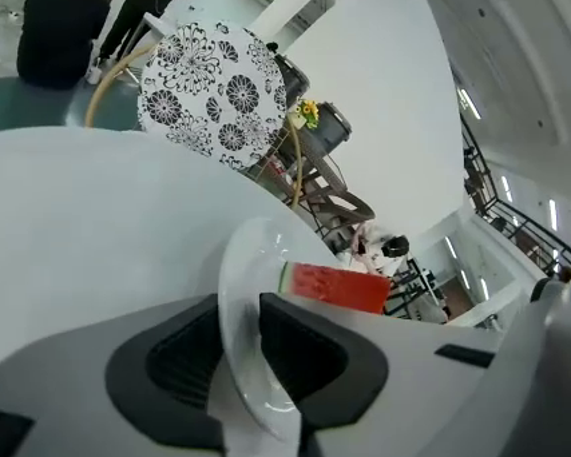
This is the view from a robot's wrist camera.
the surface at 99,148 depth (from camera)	0.09 m
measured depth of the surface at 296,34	3.29 m
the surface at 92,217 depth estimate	0.07 m
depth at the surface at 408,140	2.65 m
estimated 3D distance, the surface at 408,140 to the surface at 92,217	3.44 m
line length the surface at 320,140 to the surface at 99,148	2.49 m
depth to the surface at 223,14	3.00 m
